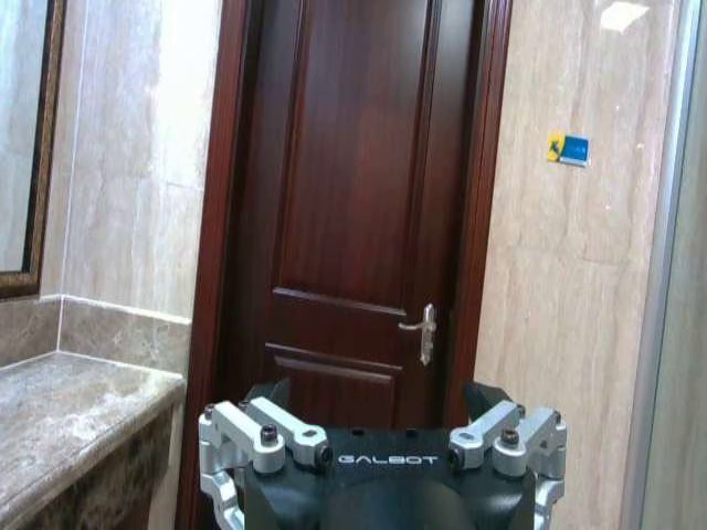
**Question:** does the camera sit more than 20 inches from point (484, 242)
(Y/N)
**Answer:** Y

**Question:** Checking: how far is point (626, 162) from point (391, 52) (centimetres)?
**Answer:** 75.5 centimetres

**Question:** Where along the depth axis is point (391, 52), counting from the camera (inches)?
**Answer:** 44.8 inches

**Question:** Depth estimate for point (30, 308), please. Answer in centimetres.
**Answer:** 89.9 centimetres

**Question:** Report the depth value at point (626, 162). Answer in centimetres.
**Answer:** 106.6 centimetres

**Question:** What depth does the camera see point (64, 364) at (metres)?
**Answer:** 0.926 metres

